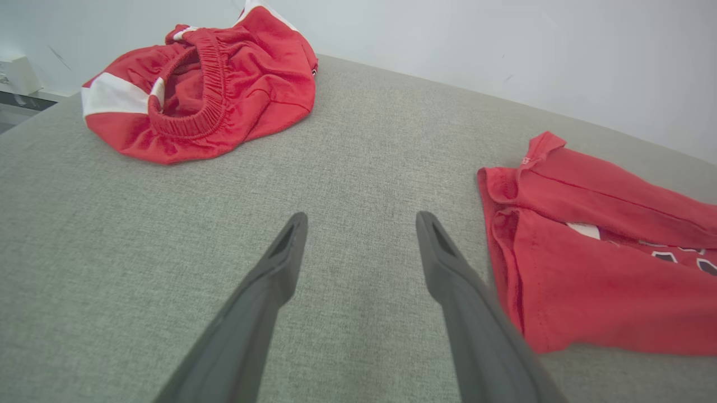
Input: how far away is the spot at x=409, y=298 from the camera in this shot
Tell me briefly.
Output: From the lens, the spot at x=409, y=298 is about 159 millimeters away.
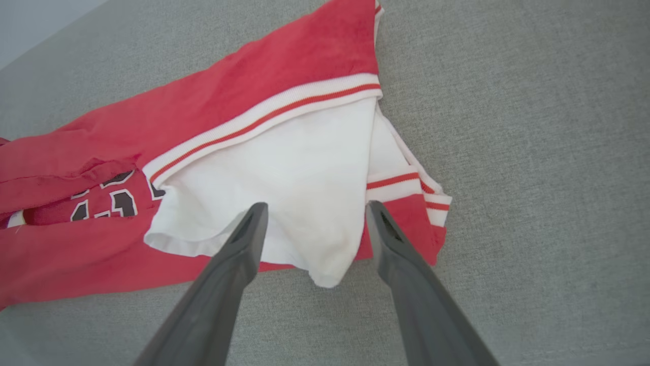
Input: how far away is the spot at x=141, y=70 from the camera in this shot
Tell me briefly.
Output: From the lens, the spot at x=141, y=70 is about 226 millimeters away.
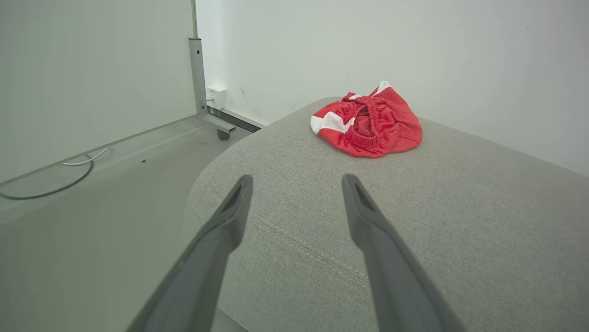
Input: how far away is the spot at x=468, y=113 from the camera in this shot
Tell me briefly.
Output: From the lens, the spot at x=468, y=113 is about 621 millimeters away.
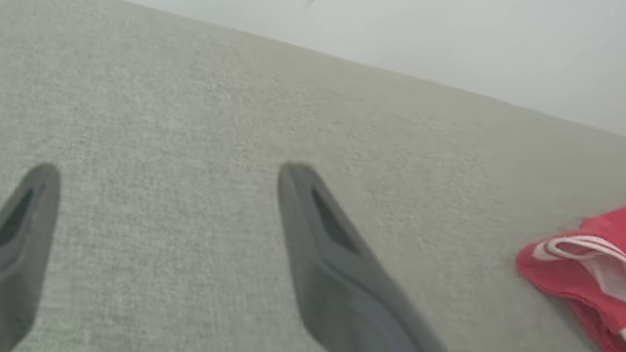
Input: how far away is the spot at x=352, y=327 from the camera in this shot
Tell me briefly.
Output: From the lens, the spot at x=352, y=327 is about 78 millimeters away.
